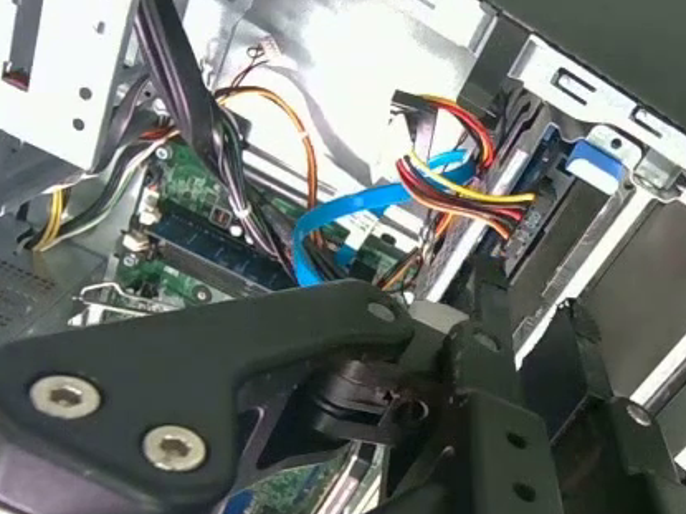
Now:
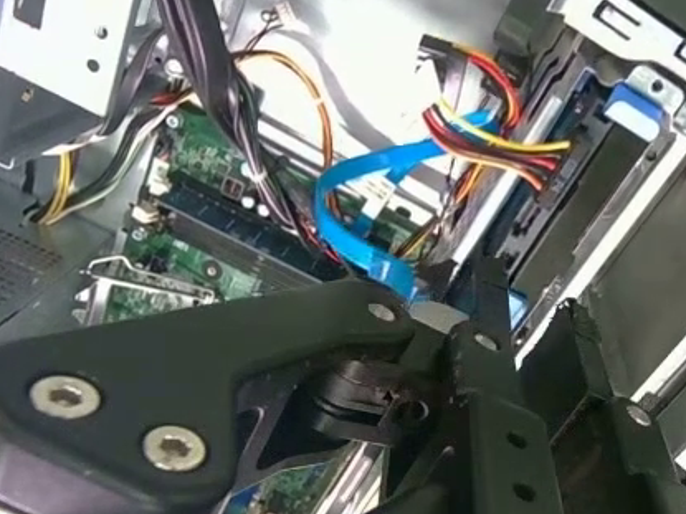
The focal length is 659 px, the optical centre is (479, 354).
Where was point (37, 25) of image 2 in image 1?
[25, 83]
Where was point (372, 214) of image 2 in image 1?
[355, 244]
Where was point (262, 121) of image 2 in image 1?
[249, 152]
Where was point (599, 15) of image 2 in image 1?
[556, 82]
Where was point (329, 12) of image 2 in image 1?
[313, 47]
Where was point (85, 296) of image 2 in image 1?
[77, 321]
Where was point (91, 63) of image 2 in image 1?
[77, 122]
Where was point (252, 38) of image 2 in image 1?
[238, 74]
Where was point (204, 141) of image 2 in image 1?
[192, 171]
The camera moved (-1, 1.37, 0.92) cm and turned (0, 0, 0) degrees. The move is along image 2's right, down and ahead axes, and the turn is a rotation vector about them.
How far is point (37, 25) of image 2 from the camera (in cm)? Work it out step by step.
Same point in image 1: (25, 83)
Lens distortion: too large to triangulate
Depth by eye ≈ 18.1 cm
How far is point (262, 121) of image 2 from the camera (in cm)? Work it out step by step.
Same point in image 1: (249, 152)
Lens distortion: small
With the camera's turn undone = (249, 152) rotated by (0, 0, 0) degrees = (249, 152)
Parallax in y = 152 − 121 = 31 px
Pixels from centre = 152 − 354 = -202 px
Depth = (focal length × move down − pixels from centre × move ahead) ÷ parallax = (659 × 1.37 − (-202) × 0.92) ÷ 31 = (902.83 − (-185.84)) ÷ 31 = 1088.67 ÷ 31 = 35.1 cm
